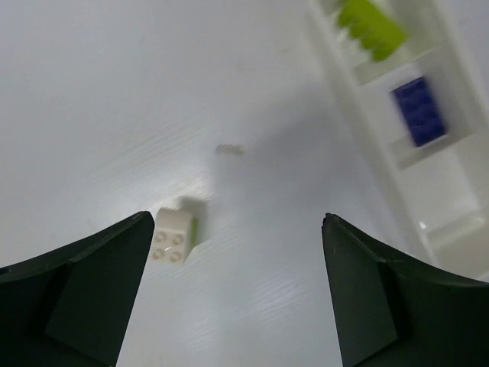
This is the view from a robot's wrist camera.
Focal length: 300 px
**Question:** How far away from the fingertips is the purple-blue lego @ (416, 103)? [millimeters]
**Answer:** Roughly 251 mm.

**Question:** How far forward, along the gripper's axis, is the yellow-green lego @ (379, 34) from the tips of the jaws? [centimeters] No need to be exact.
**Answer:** Looks like 20 cm.

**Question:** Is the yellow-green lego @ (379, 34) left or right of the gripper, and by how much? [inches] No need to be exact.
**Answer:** My estimate is 5 in right.

